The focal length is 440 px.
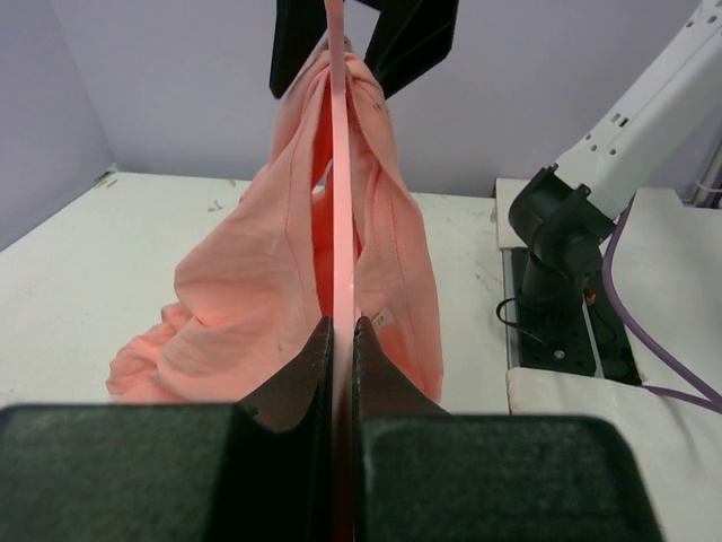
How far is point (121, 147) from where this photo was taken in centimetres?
84.6

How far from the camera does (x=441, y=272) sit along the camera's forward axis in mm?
560

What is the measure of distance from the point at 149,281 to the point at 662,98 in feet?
1.895

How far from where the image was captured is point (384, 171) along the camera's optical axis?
0.584 ft

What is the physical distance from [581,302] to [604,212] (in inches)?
4.63

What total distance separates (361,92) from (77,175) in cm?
81.3

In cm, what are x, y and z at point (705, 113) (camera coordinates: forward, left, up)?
(34.7, -27.0, 12.8)

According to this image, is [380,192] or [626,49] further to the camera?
[626,49]

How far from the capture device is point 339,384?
0.117m

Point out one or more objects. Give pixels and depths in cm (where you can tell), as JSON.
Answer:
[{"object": "tabletop", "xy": [103, 250], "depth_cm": 62.2}, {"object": "t-shirt", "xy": [261, 294]}, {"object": "hanger", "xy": [340, 192]}]

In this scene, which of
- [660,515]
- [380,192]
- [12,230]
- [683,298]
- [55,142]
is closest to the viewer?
[660,515]

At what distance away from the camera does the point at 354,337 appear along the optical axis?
12.7 cm

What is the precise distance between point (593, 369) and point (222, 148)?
0.694m

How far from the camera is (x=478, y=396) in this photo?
0.412 m

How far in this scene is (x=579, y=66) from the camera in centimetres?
60.8

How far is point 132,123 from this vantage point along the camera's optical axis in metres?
0.809

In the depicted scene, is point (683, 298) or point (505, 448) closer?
point (505, 448)

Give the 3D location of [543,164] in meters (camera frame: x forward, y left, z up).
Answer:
(0.700, -0.280, 0.176)
